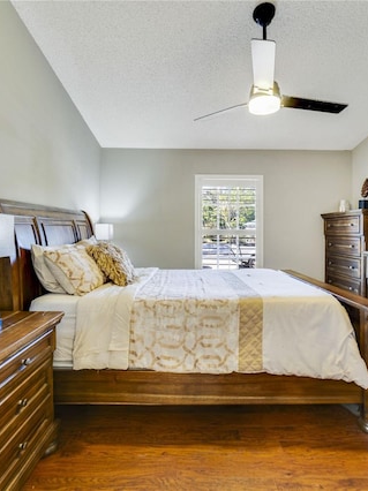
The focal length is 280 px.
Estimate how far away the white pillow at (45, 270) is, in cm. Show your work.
Opposite edges: (34, 244), (55, 293)
Actual size ≈ 36.4 cm
Size in the image = √((55 - 34)² + (293 - 244)²) = 53 px
Distance = focal length × actual size / size in the image = 280 × 36.4 / 53 = 192.3 cm
